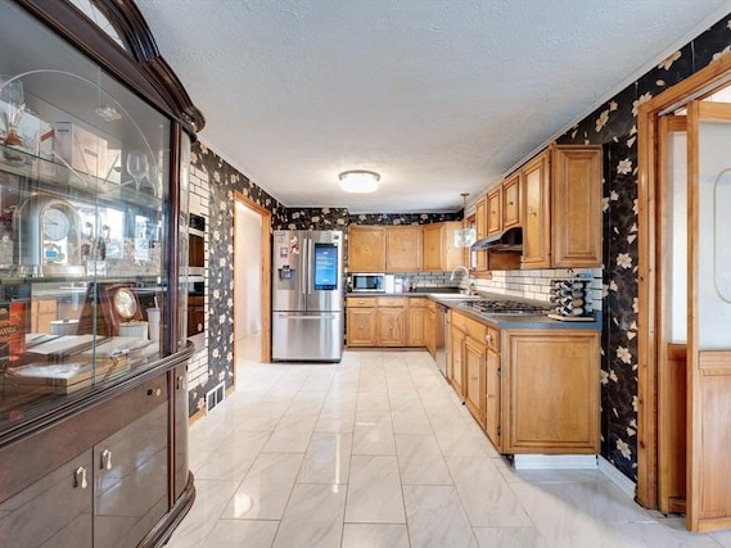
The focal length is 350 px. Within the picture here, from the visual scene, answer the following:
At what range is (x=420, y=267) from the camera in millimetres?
5768

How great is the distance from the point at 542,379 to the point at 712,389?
77cm

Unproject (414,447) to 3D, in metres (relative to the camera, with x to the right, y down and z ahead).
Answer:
(0.34, 1.22, 2.48)

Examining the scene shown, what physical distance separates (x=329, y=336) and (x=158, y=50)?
3700mm

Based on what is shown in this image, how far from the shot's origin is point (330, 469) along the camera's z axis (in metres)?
2.19

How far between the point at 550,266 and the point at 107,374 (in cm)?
238

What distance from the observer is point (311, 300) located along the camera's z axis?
15.7ft

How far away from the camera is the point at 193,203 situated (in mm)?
2815

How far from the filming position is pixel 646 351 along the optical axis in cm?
184

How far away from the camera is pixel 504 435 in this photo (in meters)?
2.24

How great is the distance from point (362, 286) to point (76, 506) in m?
4.95

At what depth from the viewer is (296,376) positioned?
419 centimetres

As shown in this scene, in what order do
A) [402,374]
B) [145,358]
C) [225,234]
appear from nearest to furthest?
[145,358] < [225,234] < [402,374]

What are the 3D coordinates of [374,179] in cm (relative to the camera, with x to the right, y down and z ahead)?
(9, -100, 371)

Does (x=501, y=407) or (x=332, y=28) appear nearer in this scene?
(x=332, y=28)

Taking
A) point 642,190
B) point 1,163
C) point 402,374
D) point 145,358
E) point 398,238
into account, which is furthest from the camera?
point 398,238

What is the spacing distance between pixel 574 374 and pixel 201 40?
2758 millimetres

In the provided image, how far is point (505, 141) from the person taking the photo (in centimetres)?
290

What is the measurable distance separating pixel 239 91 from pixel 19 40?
1135mm

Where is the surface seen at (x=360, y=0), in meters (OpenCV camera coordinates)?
(-0.02, -1.08, 1.40)

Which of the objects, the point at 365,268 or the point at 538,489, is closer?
the point at 538,489

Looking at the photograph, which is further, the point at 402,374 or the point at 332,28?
the point at 402,374

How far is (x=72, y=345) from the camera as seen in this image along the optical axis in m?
1.31
